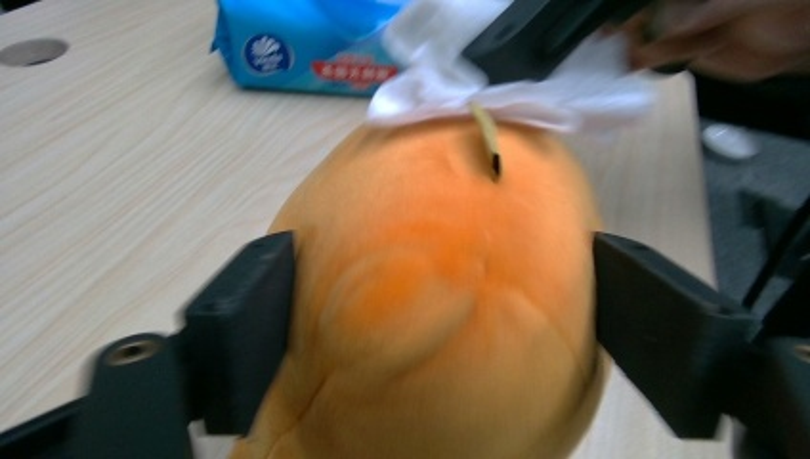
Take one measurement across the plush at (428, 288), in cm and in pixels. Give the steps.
Physical size ≈ 6.3 cm
Opposite edges: (295, 288), (593, 288)
Apparent size = 593 − 295 = 298 px
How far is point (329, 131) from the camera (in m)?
0.29
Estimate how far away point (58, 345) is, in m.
0.18
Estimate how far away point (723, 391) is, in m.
0.07
